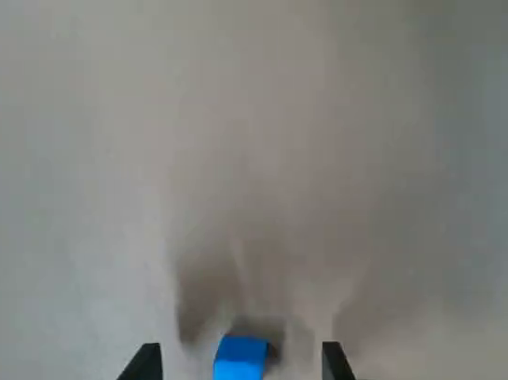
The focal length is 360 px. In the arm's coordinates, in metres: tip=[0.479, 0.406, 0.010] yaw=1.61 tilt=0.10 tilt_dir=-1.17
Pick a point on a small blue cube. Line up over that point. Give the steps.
Small blue cube: pixel (240, 371)
Spot straight below the gripper: (244, 351)
Offset right in the image: about 0.002 m
Offset up in the image: about 0.002 m
Image right, in the arm's axes = (cos(yaw), sin(yaw)) = (cos(1.61), sin(1.61)) = (-0.039, 0.999)
Image up, in the arm's axes = (-sin(yaw), cos(yaw)) = (-0.999, -0.039)
Move = offset right * image right + offset up * image up = 0.002 * (-0.039, 0.999) + 0.002 * (-0.999, -0.039) = (-0.002, 0.002) m
Goal = tip + move = (0.479, 0.406) + (-0.002, 0.002) = (0.477, 0.408) m
Distance to move = sqrt((-0.002)^2 + 0.002^2) = 0.003 m
Lined up before the move (within 0.02 m)? 0.003 < 0.02, so yes
